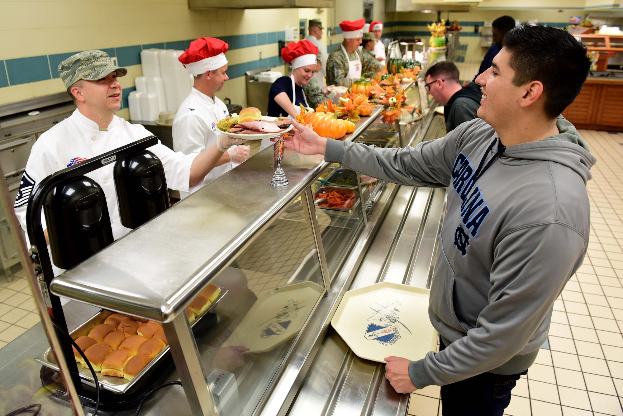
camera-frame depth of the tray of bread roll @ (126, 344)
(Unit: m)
The tray of bread roll @ (126, 344) sits about 1.432 m away.
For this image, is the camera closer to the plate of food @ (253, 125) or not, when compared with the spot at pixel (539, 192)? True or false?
False
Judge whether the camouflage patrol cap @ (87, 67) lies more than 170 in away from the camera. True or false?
False
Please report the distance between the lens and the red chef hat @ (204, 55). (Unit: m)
Close to 2.757 m.
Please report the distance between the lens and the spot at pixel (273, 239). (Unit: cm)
That's 168.7 cm.
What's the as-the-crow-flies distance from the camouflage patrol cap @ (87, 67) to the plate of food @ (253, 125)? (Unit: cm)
74.2 cm or so.
